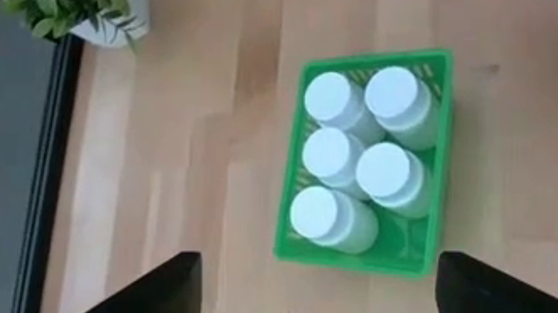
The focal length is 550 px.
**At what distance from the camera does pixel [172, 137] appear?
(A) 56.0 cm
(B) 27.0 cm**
(A)

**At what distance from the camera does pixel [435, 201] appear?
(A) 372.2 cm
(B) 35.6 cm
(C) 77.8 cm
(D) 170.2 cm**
(B)

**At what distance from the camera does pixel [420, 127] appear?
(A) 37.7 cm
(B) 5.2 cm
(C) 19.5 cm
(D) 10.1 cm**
(A)

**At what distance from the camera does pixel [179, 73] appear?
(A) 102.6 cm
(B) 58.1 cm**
(B)

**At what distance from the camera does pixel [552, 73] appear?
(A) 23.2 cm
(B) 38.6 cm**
(B)

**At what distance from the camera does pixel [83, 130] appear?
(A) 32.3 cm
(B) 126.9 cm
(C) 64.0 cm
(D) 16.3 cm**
(C)

